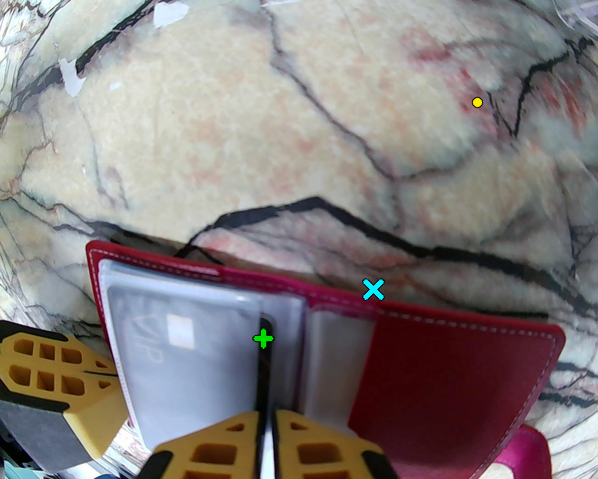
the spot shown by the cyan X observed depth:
7 centimetres
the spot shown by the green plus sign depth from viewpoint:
8 centimetres
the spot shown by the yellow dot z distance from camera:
5 centimetres
